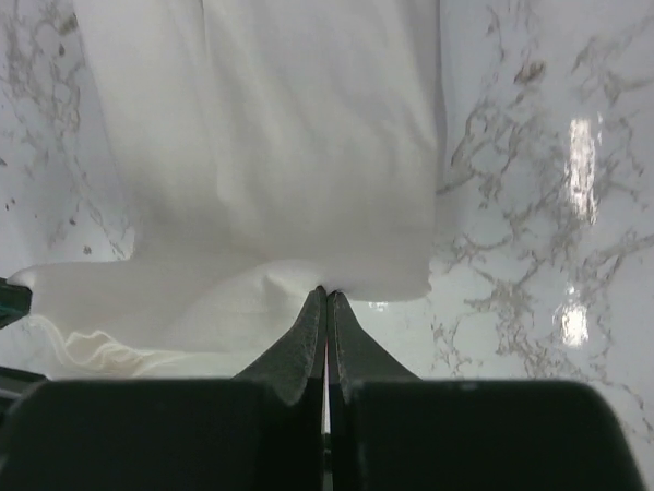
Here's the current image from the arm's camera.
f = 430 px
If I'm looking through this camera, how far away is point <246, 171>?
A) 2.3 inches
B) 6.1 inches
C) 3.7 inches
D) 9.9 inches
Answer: D
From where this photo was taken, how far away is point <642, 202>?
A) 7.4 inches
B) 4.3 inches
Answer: A
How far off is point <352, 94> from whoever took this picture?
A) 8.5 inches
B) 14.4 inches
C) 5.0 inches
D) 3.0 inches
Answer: A
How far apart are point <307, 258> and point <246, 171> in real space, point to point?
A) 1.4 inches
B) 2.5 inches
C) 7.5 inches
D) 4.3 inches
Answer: B
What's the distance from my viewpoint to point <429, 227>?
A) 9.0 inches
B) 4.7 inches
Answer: A
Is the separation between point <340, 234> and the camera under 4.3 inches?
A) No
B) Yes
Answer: A
